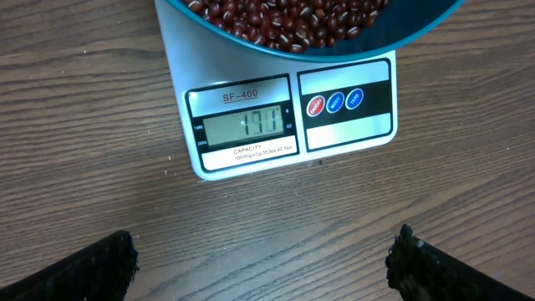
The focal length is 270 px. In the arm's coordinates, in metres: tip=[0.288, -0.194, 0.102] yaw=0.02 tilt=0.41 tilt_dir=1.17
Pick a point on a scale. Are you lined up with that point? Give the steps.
Scale: at (277, 112)
Spot straight below the gripper: (242, 183)
Gap right in the image ≈ 0.023 m
Gap up in the image ≈ 0.053 m
Image right, in the arm's axes = (cos(yaw), sin(yaw)) = (cos(0.02), sin(0.02)) = (1.000, 0.020)
Image up, in the arm's axes = (-sin(yaw), cos(yaw)) = (-0.020, 1.000)
Move = gap right × image right + gap up × image up = 0.023 × (1.000, 0.020) + 0.053 × (-0.020, 1.000) = (0.022, 0.053) m
Goal = tip + move = (0.288, -0.194) + (0.022, 0.053) = (0.310, -0.141) m
Length of the move = √(0.022² + 0.053²) = 0.057 m
Lined up (within 0.02 m)? 0.057 ≥ 0.02, so no
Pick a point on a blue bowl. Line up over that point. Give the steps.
Blue bowl: at (411, 17)
Spot straight below the gripper: (242, 183)
Gap right in the image ≈ 0.068 m
Gap up in the image ≈ 0.091 m
Image right, in the arm's axes = (cos(yaw), sin(yaw)) = (cos(0.02), sin(0.02)) = (1.000, 0.020)
Image up, in the arm's axes = (-sin(yaw), cos(yaw)) = (-0.020, 1.000)
Move = gap right × image right + gap up × image up = 0.068 × (1.000, 0.020) + 0.091 × (-0.020, 1.000) = (0.066, 0.092) m
Goal = tip + move = (0.288, -0.194) + (0.066, 0.092) = (0.354, -0.102) m
Length of the move = √(0.066² + 0.092²) = 0.113 m
Lined up already (within 0.02 m)? 0.113 ≥ 0.02, so no
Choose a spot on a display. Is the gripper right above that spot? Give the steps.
Display: at (253, 124)
Spot straight below the gripper: (242, 183)
Gap right in the image ≈ 0.007 m
Gap up in the image ≈ 0.044 m
Image right, in the arm's axes = (cos(yaw), sin(yaw)) = (cos(0.02), sin(0.02)) = (1.000, 0.020)
Image up, in the arm's axes = (-sin(yaw), cos(yaw)) = (-0.020, 1.000)
Move = gap right × image right + gap up × image up = 0.007 × (1.000, 0.020) + 0.044 × (-0.020, 1.000) = (0.006, 0.044) m
Goal = tip + move = (0.288, -0.194) + (0.006, 0.044) = (0.294, -0.150) m
Length of the move = √(0.006² + 0.044²) = 0.044 m
Lined up (within 0.02 m)? 0.044 ≥ 0.02, so no
